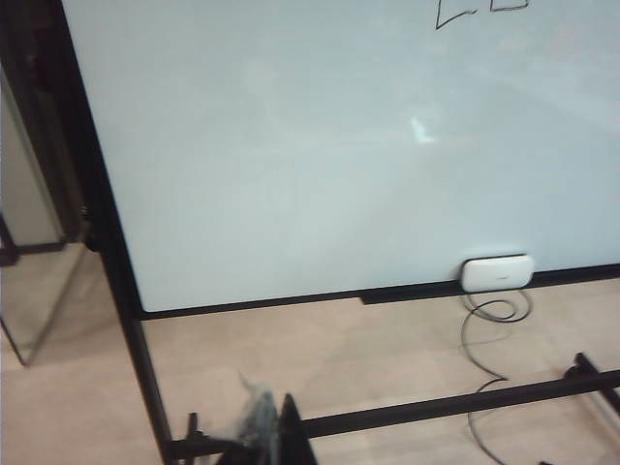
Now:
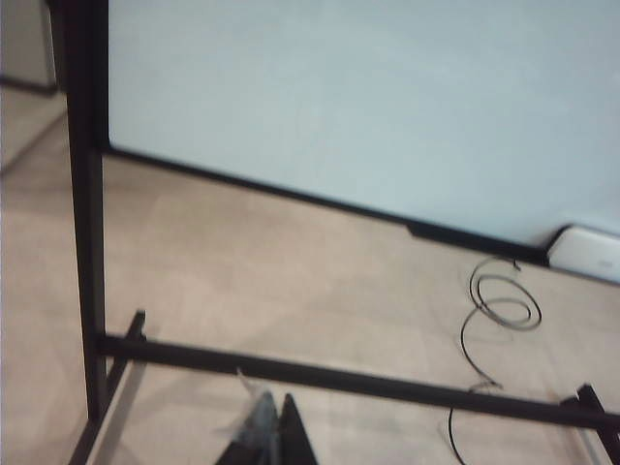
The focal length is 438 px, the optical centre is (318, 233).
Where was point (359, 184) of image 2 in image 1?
[316, 280]
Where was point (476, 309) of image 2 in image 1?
[470, 315]
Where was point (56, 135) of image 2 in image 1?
[77, 282]
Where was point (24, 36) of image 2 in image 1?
[27, 209]
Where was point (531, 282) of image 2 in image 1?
hidden
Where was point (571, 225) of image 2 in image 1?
[468, 260]
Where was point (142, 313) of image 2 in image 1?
[193, 413]
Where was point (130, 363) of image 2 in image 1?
[197, 460]
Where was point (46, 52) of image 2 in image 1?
[50, 216]
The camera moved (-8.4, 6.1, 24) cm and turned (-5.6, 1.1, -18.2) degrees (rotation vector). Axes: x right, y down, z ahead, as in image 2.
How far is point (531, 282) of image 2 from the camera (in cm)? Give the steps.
In image 1: hidden, so can't triangulate
Estimated depth ≈ 177.1 cm
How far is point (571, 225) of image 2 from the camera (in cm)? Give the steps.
In image 1: (468, 260)
Lens distortion: small
With the camera's turn undone = (468, 260) rotated by (5.6, -1.1, 18.2) degrees = (449, 261)
Shift in x = 449 - 571 = -122 px
Pixels from centre = 449 - 318 = 131 px
Depth = (focal length × move right - pixels from centre × move ahead) / shift = (438 × (-8.4) - 131 × 24) / (-122) = (-3679.2 - 3144) / (-122) = -6823.2 / (-122) = 55.9 cm
